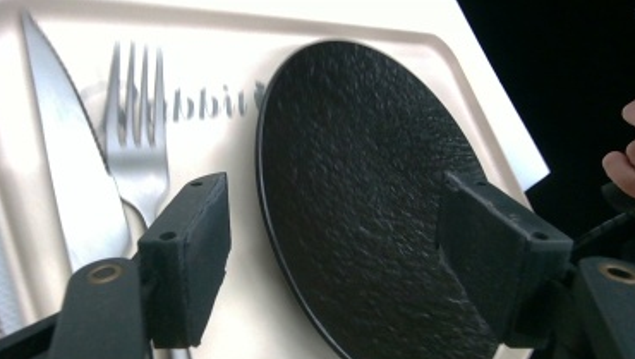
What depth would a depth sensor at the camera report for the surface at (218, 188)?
The z-distance from the camera to the surface at (218, 188) is 9.2 centimetres.

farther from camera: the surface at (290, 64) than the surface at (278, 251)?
Yep

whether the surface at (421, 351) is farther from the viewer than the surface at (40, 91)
Yep

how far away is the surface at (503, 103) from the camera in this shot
From the lens, the surface at (503, 103) is about 46.3 centimetres away.

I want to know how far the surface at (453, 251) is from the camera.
Relative to the camera, the surface at (453, 251) sits at a depth of 9.7 centimetres.

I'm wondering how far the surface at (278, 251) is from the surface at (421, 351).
The distance of the surface at (421, 351) from the surface at (278, 251) is about 9.9 centimetres.

